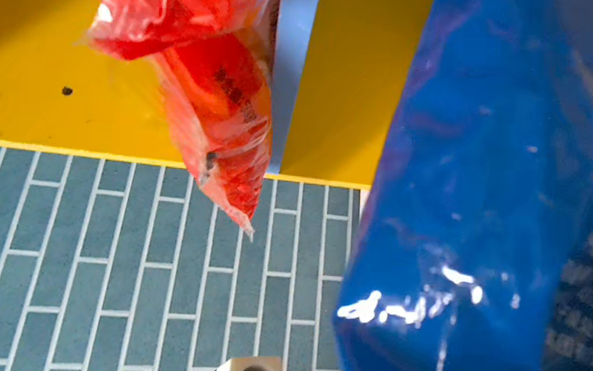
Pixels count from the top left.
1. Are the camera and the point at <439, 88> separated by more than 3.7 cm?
yes
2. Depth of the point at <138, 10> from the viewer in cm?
13.1
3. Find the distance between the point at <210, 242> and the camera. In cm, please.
75.4
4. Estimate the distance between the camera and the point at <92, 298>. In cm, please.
71.8
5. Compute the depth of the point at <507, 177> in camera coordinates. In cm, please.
7.3
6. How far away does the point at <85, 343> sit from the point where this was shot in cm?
70.0
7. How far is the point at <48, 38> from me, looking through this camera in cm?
36.1
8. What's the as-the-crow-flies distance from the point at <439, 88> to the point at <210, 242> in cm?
69.1
